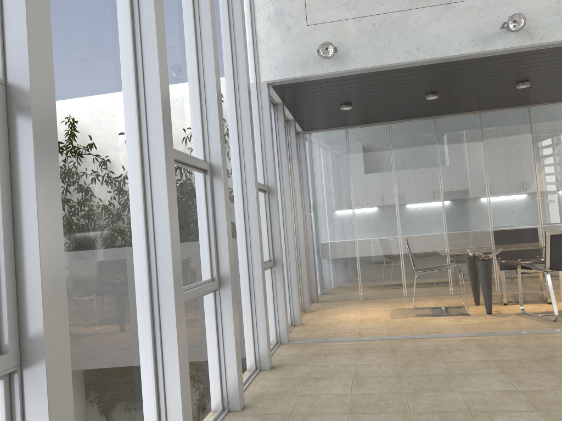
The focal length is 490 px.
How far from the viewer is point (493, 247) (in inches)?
233

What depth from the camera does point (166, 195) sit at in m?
2.28

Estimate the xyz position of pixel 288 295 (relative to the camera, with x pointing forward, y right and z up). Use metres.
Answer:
(5.81, 0.09, -1.01)

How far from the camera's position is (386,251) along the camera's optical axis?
24.5 ft

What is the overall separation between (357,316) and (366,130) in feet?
9.72

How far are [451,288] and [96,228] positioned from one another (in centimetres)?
637

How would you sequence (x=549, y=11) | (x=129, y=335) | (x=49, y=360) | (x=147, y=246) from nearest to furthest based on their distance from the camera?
(x=49, y=360), (x=129, y=335), (x=147, y=246), (x=549, y=11)

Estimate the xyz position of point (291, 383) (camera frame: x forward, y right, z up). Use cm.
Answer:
(359, 8, -128)

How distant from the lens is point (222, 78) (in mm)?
3811

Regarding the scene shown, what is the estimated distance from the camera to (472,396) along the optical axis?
305 centimetres

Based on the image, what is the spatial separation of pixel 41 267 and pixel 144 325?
89cm

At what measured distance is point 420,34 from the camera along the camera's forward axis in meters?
4.78

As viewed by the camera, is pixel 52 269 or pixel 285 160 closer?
pixel 52 269

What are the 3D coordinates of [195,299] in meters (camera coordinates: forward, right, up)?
(2.81, -0.50, -0.51)

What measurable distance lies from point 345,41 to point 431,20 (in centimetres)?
85

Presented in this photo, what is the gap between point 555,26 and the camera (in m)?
4.55

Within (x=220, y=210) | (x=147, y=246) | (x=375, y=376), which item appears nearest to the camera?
(x=147, y=246)

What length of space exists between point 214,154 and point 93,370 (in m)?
1.74

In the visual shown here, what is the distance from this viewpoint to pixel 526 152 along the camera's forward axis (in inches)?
280

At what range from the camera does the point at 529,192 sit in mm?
7095

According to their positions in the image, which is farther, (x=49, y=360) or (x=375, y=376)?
(x=375, y=376)

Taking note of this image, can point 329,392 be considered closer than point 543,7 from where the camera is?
Yes

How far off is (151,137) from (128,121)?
0.45ft
